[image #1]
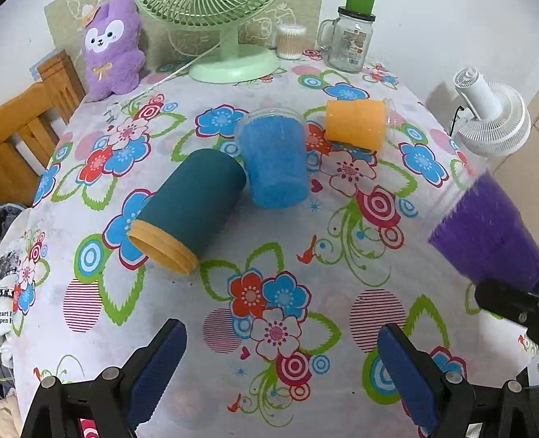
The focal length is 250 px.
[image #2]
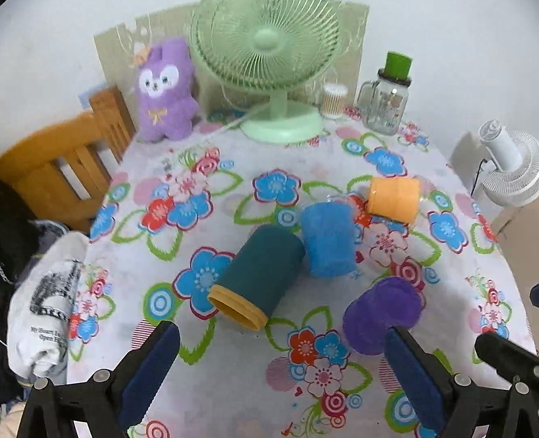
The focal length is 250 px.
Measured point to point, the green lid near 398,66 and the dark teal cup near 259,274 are 46.3 centimeters apart.
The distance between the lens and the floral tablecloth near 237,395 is 20.8 centimeters.
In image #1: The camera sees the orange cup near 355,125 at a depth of 26.3 centimeters.
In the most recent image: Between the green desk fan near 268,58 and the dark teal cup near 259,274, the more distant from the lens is the green desk fan.
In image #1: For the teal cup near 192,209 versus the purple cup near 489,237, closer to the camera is the purple cup.
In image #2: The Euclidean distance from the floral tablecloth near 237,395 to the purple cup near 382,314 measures 16.6 centimeters.
